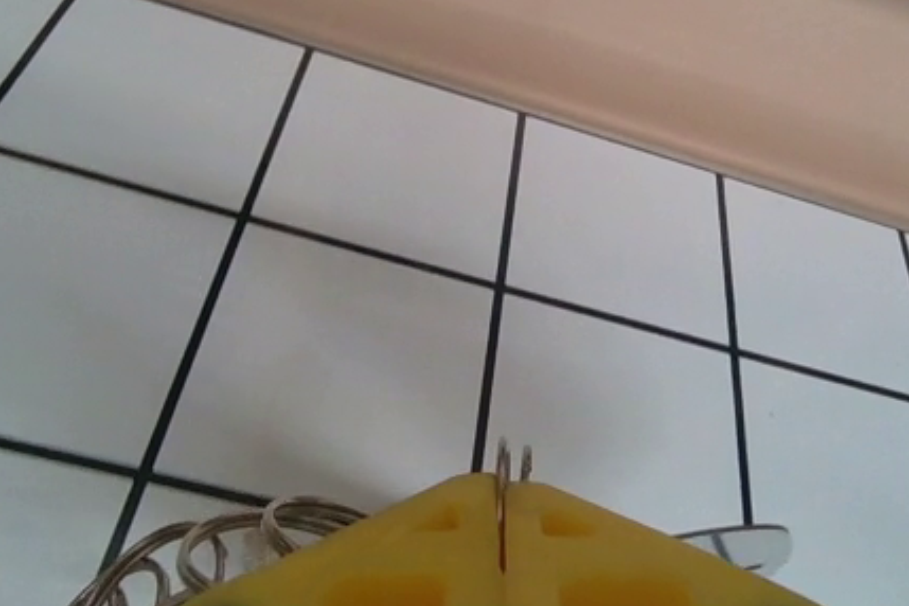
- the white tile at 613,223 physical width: 9.3 centimetres.
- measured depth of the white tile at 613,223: 36.2 centimetres.
